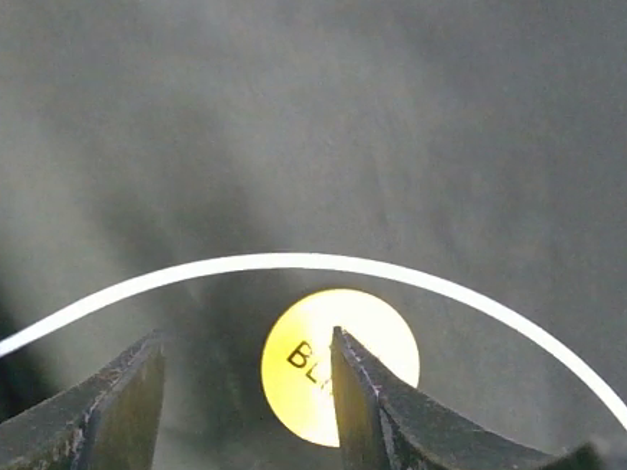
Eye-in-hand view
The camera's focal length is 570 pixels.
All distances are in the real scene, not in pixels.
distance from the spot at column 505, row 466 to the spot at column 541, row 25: 6.5 inches
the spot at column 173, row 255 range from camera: 6.9 inches
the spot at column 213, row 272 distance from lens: 6.9 inches
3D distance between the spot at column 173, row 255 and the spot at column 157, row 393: 1.9 inches
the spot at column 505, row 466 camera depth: 2.6 inches
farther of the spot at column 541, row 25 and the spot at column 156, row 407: the spot at column 541, row 25
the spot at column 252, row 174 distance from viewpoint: 7.0 inches
